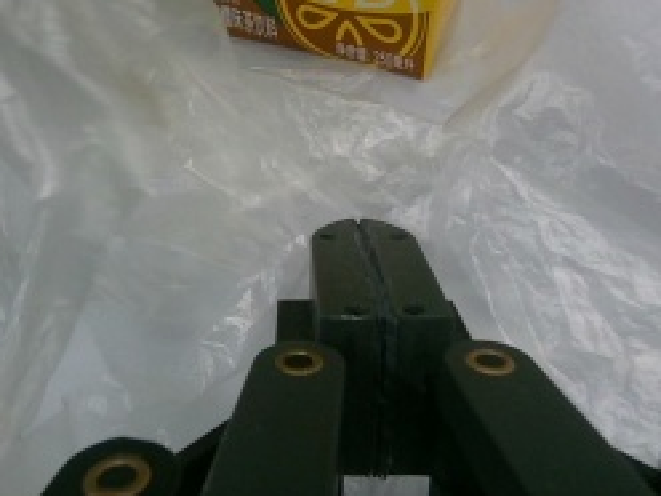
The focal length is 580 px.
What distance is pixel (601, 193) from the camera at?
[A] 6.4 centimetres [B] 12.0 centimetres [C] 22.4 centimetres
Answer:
B
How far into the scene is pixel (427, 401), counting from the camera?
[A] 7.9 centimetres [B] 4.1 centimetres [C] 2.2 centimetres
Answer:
A
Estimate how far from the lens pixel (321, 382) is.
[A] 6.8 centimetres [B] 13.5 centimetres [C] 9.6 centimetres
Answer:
A
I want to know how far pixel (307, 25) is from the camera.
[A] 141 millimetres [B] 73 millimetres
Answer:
A
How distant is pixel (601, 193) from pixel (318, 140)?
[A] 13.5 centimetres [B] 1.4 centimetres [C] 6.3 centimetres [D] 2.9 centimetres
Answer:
C
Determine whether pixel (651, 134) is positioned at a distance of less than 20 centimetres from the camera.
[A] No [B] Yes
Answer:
B
